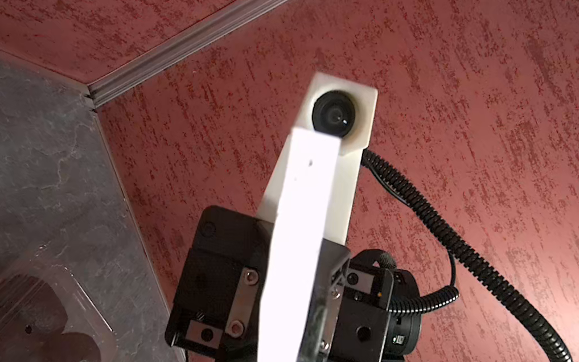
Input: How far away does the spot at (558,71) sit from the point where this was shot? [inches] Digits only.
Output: 28.3
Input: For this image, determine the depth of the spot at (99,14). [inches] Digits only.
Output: 23.7
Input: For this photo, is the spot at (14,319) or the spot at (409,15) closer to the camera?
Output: spot at (14,319)
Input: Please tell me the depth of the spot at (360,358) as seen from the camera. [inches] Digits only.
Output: 6.9
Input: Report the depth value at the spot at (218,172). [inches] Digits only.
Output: 31.1
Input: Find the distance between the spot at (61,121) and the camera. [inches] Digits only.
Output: 24.3
